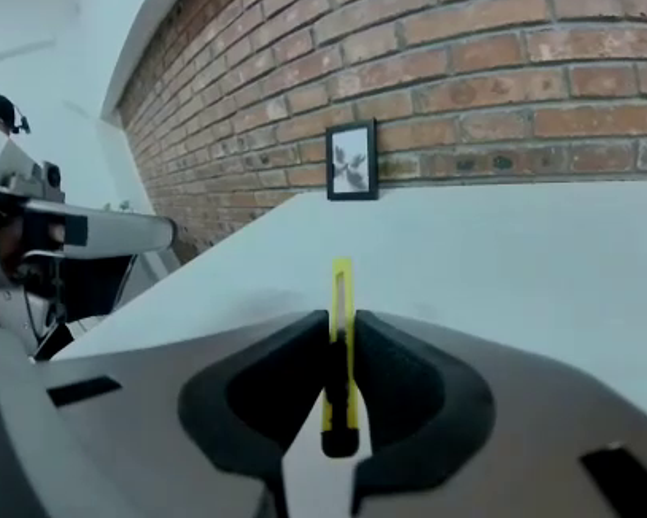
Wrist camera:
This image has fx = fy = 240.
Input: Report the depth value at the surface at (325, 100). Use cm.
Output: 41.3 cm
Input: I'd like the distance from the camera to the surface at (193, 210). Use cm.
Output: 110.6 cm
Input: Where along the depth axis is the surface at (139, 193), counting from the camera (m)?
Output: 1.529 m
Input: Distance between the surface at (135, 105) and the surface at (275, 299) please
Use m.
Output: 1.509 m
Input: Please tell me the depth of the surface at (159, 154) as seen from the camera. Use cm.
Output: 105.5 cm
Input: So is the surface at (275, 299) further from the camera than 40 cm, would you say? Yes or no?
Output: No
